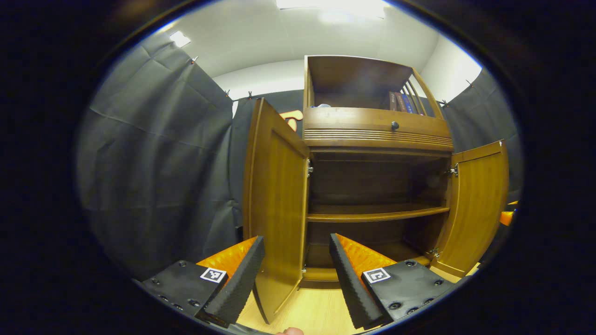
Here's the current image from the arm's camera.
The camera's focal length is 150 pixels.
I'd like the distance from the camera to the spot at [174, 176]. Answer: roughly 59.8cm
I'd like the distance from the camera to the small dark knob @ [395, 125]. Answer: roughly 37.5cm
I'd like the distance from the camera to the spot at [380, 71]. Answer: roughly 55.4cm
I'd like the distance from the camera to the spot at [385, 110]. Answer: roughly 40.6cm
